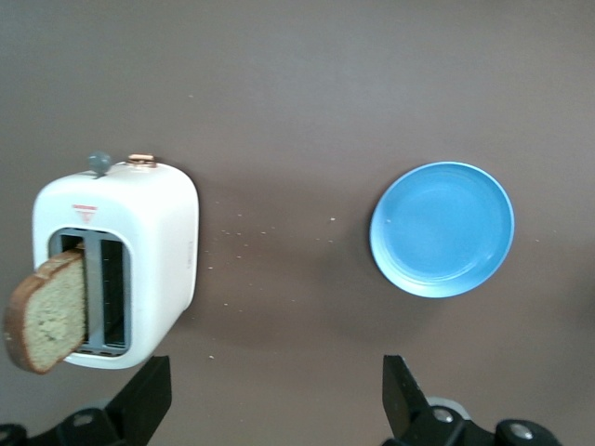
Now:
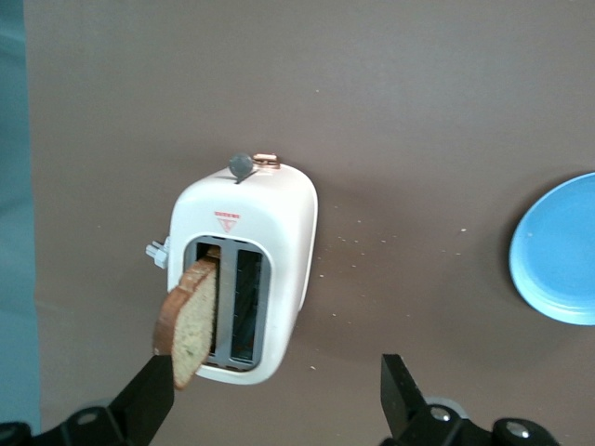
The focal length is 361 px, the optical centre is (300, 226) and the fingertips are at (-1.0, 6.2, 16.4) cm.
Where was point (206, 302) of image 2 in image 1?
[72, 290]
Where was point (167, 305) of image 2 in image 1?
[18, 291]
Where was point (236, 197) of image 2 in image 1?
[92, 190]
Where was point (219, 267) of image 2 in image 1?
[85, 257]
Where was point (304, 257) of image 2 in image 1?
[181, 248]
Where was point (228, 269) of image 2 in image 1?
[93, 259]
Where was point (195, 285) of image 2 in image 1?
[53, 273]
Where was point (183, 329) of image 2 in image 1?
[38, 314]
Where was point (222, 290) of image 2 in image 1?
[90, 279]
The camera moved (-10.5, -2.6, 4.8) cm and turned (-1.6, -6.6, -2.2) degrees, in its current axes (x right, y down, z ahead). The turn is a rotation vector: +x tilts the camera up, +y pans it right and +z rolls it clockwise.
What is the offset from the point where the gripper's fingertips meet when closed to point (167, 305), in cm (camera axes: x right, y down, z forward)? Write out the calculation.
In image 1: (18, 291)
Lens distortion: small
With the camera's turn undone = (18, 291) rotated by (1.6, 6.6, 2.2) degrees = (79, 267)
Shift in x = 79 - 167 = -88 px
Pixels from centre = 79 - 300 = -221 px
Depth = (focal length × move right - pixels from centre × move ahead) / shift = (361 × (-10.5) - (-221) × 4.8) / (-88) = (-3790.5 - (-1060.8)) / (-88) = -2729.7 / (-88) = 31.0 cm
Right of the camera = (x - centre x) × depth / focal length = (167 - 300) × 31.0 / 361 = -11.4 cm
Down from the camera = (y - centre y) × depth / focal length = (305 - 226) × 31.0 / 361 = 6.8 cm
From the fingertips = (right, down, depth) - fingertips = (-11.4, 6.8, 31.0) - (-1.0, 6.2, 16.4) = (-10.4, 0.6, 14.6) cm
Is that point where the fingertips would close? no
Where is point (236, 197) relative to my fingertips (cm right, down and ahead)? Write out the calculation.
In image 1: (92, 190)
Lens distortion: small
With the camera's turn undone = (92, 190) rotated by (1.6, 6.6, 2.2) degrees = (145, 175)
Shift in x = 145 - 236 = -91 px
Pixels from centre = 145 - 300 = -155 px
Depth = (focal length × move right - pixels from centre × move ahead) / shift = (361 × (-10.5) - (-155) × 4.8) / (-91) = (-3790.5 - (-744)) / (-91) = -3046.5 / (-91) = 33.5 cm
Right of the camera = (x - centre x) × depth / focal length = (236 - 300) × 33.5 / 361 = -5.9 cm
Down from the camera = (y - centre y) × depth / focal length = (197 - 226) × 33.5 / 361 = -2.7 cm
From the fingertips = (right, down, depth) - fingertips = (-5.9, -2.7, 33.5) - (-1.0, 6.2, 16.4) = (-4.9, -8.9, 17.1) cm
Is that point where the fingertips would close? no
